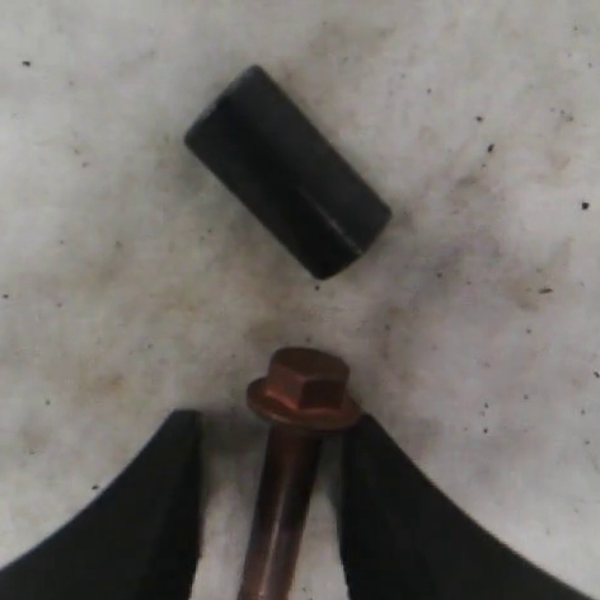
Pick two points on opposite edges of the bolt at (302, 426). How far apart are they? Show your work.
Physical size ~ 4.1 cm
Edges: (296, 564), (306, 349)
Apparent size = sqrt((306 - 296)**2 + (564 - 349)**2) = 215 px
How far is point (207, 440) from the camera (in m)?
0.120
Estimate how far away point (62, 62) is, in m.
0.107
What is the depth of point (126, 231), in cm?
11.3
